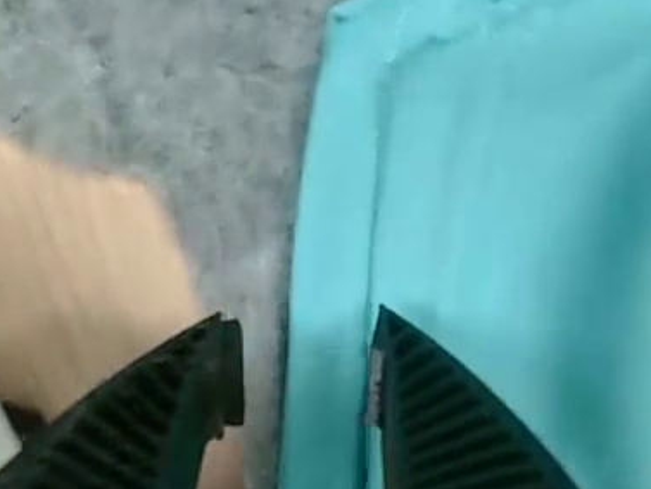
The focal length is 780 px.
Depth to the spot at (518, 25), please. Use inches. about 4.4 in
Please determine how far apart the spot at (627, 16) and the spot at (218, 263) are. Use inches. about 2.9 in
Camera-to-spot at (38, 360) range? Use inches. about 5.9 in
Give the 3D distance separating the spot at (320, 463) and the spot at (311, 453). Use inches. about 0.1 in
Camera-to-spot at (218, 263) range? Use inches. about 5.3 in
